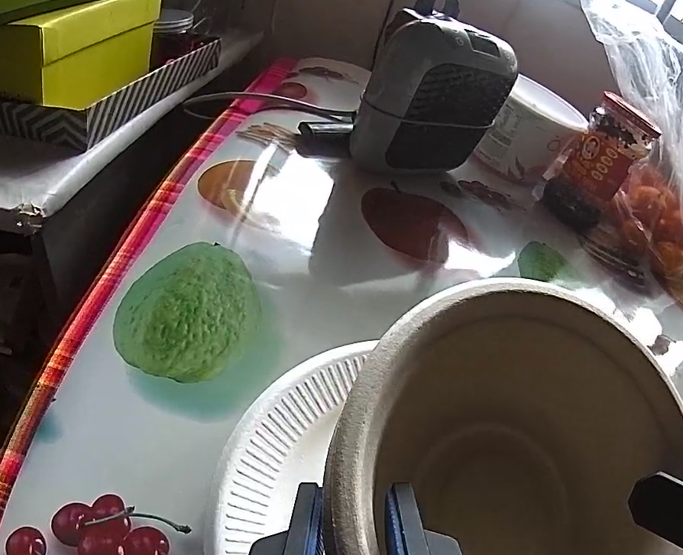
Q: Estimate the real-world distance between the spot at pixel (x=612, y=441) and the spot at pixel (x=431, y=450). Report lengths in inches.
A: It comes to 2.8in.
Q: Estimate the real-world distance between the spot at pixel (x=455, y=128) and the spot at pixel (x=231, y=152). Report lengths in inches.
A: It comes to 6.7in.
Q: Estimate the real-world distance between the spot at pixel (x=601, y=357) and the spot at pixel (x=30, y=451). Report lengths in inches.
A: It comes to 9.1in.
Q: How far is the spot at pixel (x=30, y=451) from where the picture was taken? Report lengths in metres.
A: Looks like 0.159m.
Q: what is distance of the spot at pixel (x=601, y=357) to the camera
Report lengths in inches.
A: The depth is 5.8in.
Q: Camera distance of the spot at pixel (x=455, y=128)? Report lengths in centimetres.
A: Close to 35.0cm.
